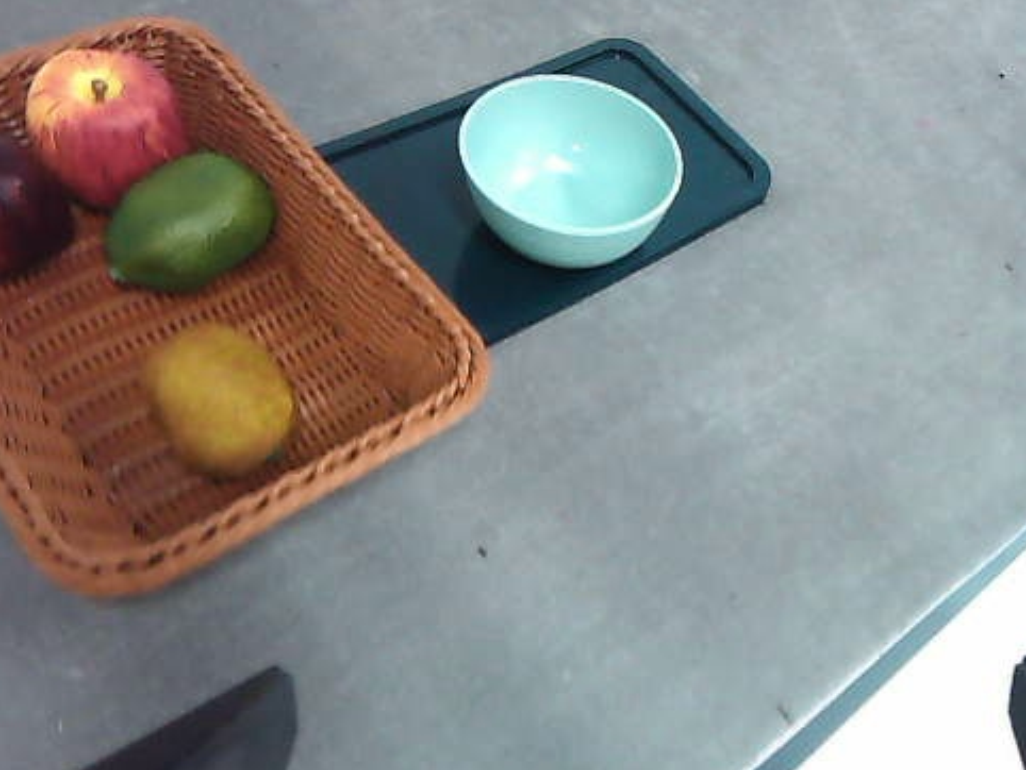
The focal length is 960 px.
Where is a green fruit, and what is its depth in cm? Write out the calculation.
Pixel: (192, 220)
Edge pixels: (109, 266), (264, 181)
Size in the image = sqrt((264 - 109)**2 + (266 - 181)**2) = 177 px
True size ~ 8.0 cm
Distance = focal length * true size / size in the image = 960 * 8.0 / 177 = 43.4 cm
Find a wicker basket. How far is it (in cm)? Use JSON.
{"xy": [388, 349], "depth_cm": 46.6}
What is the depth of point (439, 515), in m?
0.46
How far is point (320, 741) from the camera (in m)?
0.40
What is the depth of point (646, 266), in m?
0.57
